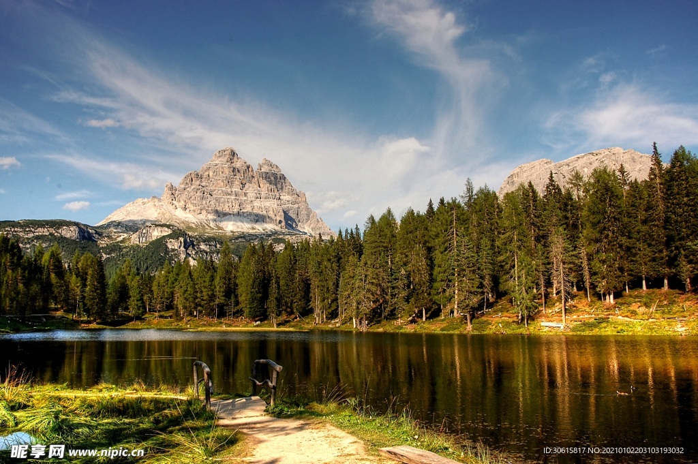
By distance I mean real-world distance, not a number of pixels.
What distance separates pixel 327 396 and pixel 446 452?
12859mm

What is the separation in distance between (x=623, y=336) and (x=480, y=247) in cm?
3001

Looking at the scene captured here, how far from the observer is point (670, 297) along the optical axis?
2315 inches

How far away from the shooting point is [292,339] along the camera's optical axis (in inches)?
2628

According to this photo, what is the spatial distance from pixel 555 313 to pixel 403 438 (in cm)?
6182

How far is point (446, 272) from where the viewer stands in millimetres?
78625

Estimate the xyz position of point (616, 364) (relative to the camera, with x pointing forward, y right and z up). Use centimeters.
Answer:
(3216, 2085, -1036)

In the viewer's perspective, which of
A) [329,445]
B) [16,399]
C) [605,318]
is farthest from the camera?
[605,318]

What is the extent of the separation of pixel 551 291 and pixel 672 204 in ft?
75.4

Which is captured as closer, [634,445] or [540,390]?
[634,445]

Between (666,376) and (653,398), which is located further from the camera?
(666,376)

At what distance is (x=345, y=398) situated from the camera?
23891 mm

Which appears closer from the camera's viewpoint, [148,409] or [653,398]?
[148,409]

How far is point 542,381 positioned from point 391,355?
18.4 metres

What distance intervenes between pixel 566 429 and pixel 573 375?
12.7 meters

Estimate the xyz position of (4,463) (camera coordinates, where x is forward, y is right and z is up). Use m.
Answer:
(8.07, -6.74, -4.53)

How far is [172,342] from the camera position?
64250mm

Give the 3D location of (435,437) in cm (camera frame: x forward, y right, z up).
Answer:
(1494, 315, -743)

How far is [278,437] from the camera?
500 inches

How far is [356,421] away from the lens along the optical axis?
51.3 feet

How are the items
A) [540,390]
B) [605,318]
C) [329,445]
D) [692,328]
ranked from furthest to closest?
[605,318] → [692,328] → [540,390] → [329,445]

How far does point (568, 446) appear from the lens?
15.9 m

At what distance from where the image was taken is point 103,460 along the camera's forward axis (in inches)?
347
